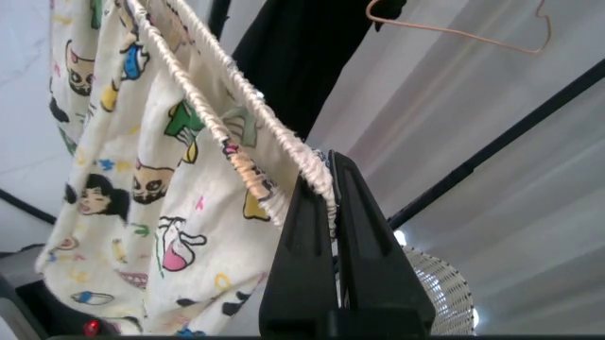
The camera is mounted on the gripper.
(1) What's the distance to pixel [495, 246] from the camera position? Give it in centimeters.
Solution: 109.7 centimeters
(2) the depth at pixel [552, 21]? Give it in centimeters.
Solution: 76.8 centimeters
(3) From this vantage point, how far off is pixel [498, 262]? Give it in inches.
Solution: 43.7 inches
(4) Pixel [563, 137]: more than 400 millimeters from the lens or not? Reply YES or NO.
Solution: YES
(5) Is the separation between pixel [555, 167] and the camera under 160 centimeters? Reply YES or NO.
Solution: YES
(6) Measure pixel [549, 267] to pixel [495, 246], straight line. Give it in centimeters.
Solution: 16.1 centimeters
